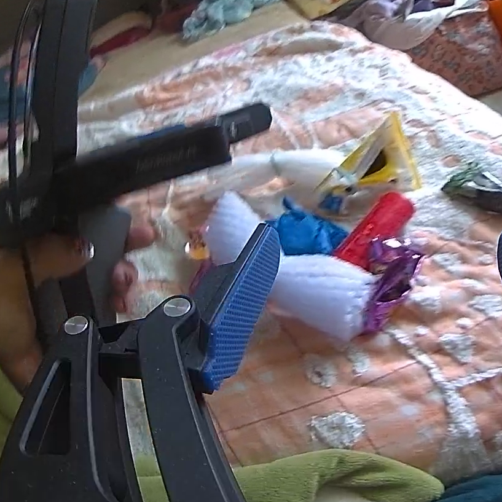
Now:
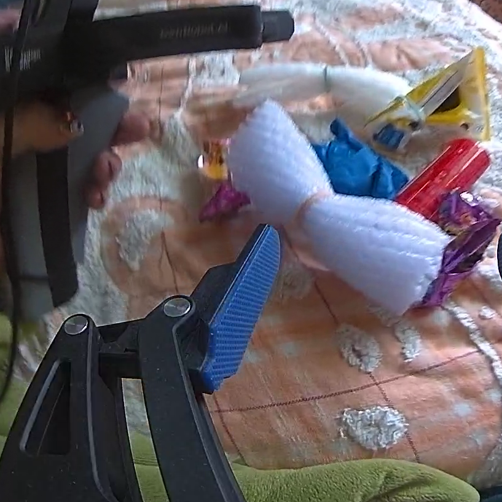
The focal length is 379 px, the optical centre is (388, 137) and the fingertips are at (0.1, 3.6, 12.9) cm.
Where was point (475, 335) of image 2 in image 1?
[413, 349]
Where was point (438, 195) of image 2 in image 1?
[367, 244]
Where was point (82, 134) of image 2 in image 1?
[94, 255]
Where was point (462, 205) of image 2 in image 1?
[387, 248]
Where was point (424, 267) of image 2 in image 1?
[355, 301]
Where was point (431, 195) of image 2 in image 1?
[361, 245]
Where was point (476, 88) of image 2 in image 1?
[397, 147]
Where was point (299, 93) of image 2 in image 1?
[256, 179]
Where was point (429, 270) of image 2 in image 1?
[357, 302]
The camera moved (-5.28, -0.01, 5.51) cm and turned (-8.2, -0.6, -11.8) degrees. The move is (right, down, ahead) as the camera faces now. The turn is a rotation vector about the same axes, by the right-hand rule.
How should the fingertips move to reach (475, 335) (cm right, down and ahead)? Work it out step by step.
Same point in image 1: (413, 349)
Lens distortion: too large to triangulate
Depth by eye ≈ 17.7 cm
Right of the camera ≈ 4.6 cm
Down from the camera ≈ 10.5 cm
From the fingertips = (right, down, depth) - fingertips = (4.6, 10.5, 17.7) - (0.1, 3.6, 12.9) = (4.5, 6.9, 4.8) cm
If I closed now, would that point be between the fingertips? no
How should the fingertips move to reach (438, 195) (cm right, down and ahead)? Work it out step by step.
Same point in image 1: (367, 244)
Lens distortion: small
Without the rotation = (367, 244) rotated by (8.2, 0.6, 11.8) degrees = (356, 182)
Parallax in x = 356 - 438 = -82 px
Pixels from centre = 356 - 388 = -32 px
Depth = (focal length * move right - pixels from centre * move ahead) / parallax = (379 * (-5.28) - (-32) * 5.51) / (-82) = (-2001.12 - (-176.32)) / (-82) = -1824.8 / (-82) = 22.3 cm
Right of the camera = (x - centre x) * depth / focal length = (438 - 388) * 22.3 / 379 = 2.9 cm
Down from the camera = (y - centre y) * depth / focal length = (195 - 137) * 22.3 / 379 = 3.4 cm
From the fingertips = (right, down, depth) - fingertips = (2.9, 3.4, 22.3) - (0.1, 3.6, 12.9) = (2.8, -0.2, 9.4) cm
If I closed now, would that point be between the fingertips? no
